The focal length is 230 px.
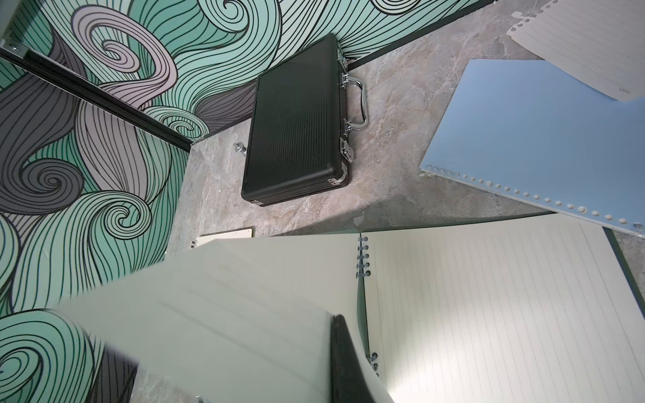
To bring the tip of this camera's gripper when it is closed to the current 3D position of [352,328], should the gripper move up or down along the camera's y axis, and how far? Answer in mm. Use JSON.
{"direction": "down", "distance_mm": 101}

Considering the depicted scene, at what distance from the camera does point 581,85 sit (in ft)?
0.915

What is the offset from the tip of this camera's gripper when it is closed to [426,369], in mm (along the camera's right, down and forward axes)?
(113, 133, 167)

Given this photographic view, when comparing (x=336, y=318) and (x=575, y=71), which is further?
(x=575, y=71)

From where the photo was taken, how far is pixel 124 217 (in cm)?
58.5

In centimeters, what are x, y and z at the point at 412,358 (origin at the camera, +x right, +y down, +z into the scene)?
(10.2, 17.8, 27.2)

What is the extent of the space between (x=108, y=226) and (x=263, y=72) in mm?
519

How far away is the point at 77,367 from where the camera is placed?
1.576 ft

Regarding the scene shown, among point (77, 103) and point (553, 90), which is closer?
point (553, 90)

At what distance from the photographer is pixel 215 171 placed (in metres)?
0.603

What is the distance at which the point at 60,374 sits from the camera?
0.460m

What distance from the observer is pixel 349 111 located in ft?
1.453

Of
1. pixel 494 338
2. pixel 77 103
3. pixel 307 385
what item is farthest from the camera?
pixel 77 103

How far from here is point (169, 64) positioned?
51.5 cm

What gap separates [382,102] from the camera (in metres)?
0.414

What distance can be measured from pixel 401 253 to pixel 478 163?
0.152 metres

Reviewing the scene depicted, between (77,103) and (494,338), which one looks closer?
(494,338)

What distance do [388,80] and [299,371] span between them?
45.3 centimetres

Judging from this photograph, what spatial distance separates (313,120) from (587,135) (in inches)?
13.95

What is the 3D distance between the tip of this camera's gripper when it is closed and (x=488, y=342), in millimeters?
249

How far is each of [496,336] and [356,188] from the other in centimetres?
24.7

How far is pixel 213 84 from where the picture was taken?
1.846ft

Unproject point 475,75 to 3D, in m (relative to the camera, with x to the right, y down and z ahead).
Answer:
(0.225, -0.177, 0.346)

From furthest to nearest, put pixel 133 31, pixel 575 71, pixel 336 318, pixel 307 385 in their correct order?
pixel 133 31 > pixel 575 71 > pixel 336 318 > pixel 307 385

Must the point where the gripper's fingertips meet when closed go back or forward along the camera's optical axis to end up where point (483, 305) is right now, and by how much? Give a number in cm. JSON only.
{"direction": "forward", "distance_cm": 16.3}

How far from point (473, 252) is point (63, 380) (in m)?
0.793

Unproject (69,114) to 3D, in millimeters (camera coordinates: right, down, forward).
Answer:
(-602, -184, 526)
